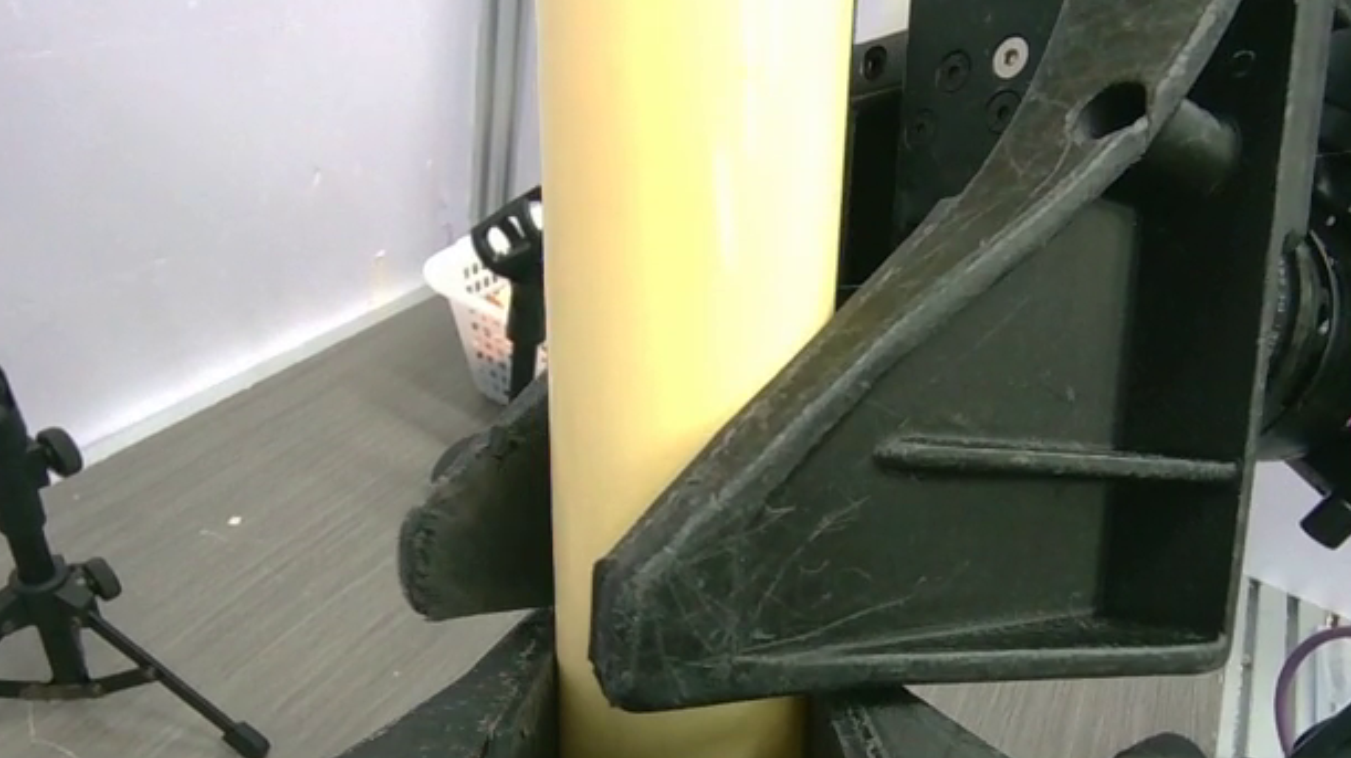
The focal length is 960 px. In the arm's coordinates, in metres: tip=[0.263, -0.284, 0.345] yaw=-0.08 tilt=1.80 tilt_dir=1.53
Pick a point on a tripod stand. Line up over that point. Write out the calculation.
Tripod stand: at (23, 593)
Where the gripper would land: below the picture
Gap right in the picture: about -0.262 m
Gap up in the picture: about 0.204 m
Picture right, in the arm's axes = (cos(yaw), sin(yaw)) = (cos(-0.08), sin(-0.08)) = (0.997, -0.080)
Picture up, in the arm's axes = (-sin(yaw), cos(yaw)) = (0.080, 0.997)
Move = gap right * picture right + gap up * picture up = -0.262 * (0.997, -0.080) + 0.204 * (0.080, 0.997) = (-0.245, 0.224) m
Goal = tip + move = (0.263, -0.284) + (-0.245, 0.224) = (0.018, -0.060) m
Length of the move = sqrt((-0.245)^2 + 0.224^2) = 0.332 m
Lined up already (within 0.02 m)? 0.332 >= 0.02, so no
